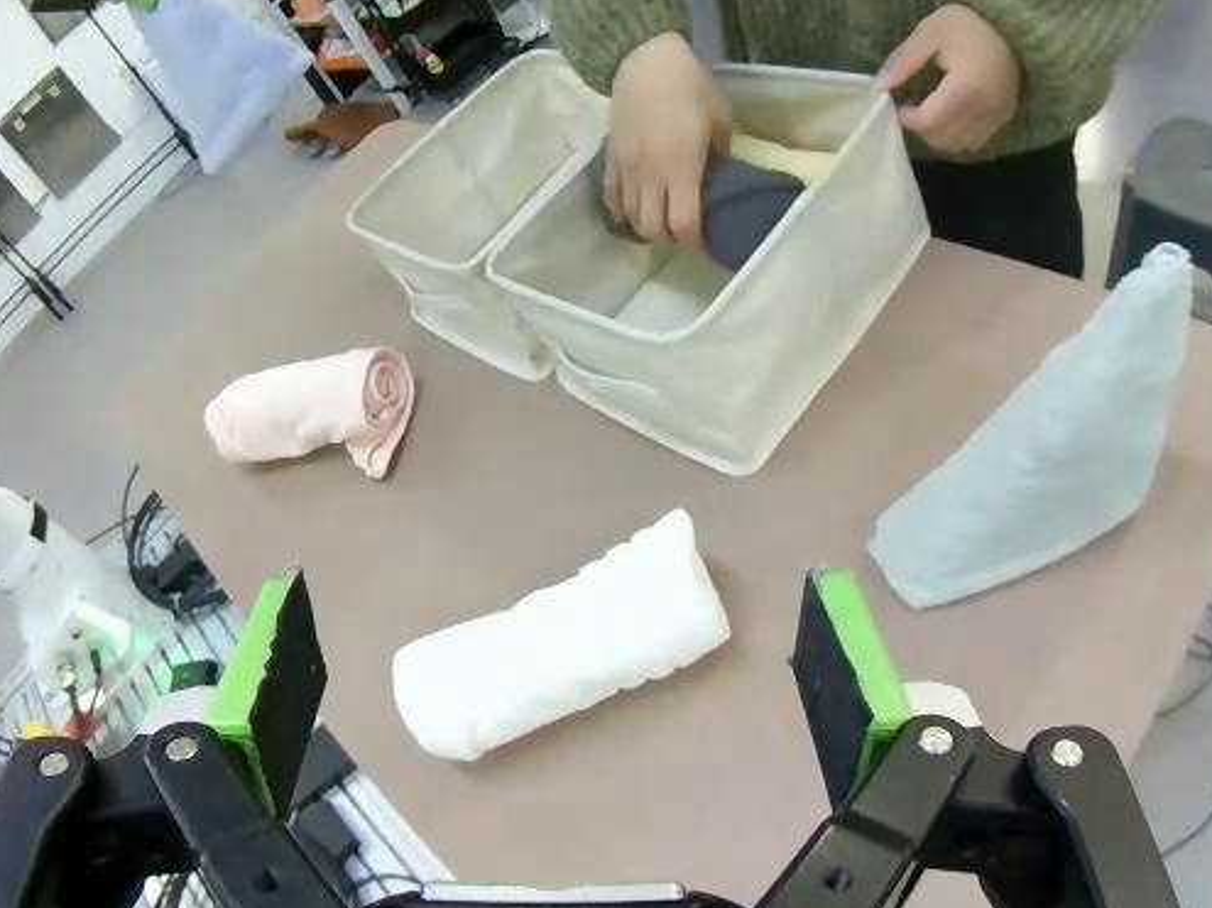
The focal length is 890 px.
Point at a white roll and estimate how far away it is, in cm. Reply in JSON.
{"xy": [637, 615], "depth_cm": 50.1}
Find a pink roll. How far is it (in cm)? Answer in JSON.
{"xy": [353, 400], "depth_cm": 76.3}
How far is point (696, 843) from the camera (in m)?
0.459
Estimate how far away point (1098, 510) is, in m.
0.437
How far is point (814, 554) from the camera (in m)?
0.550
